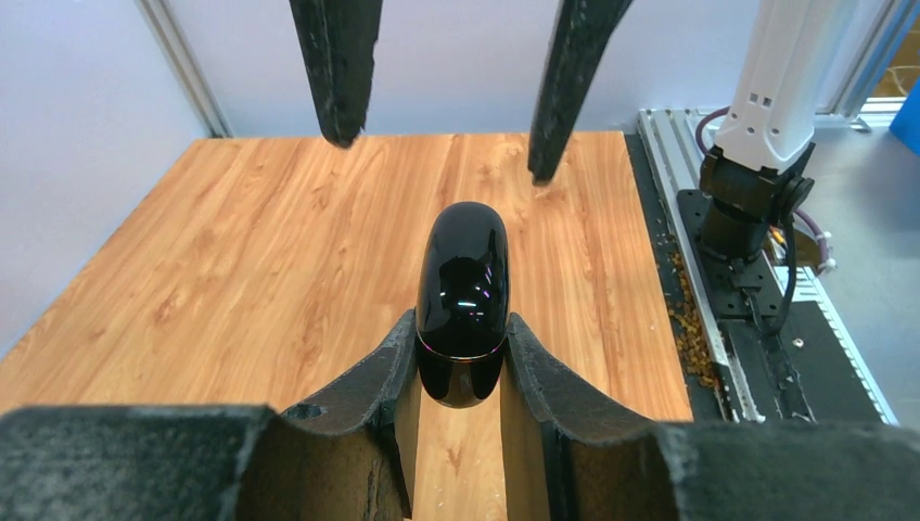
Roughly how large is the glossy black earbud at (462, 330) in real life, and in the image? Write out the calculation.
Real size ≈ 5.6 cm
Edge pixels: (462, 202), (462, 406)
Size in pixels = 406 - 202 = 204 px
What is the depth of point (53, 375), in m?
0.480
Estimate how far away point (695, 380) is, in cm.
44.6
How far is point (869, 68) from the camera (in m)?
0.657
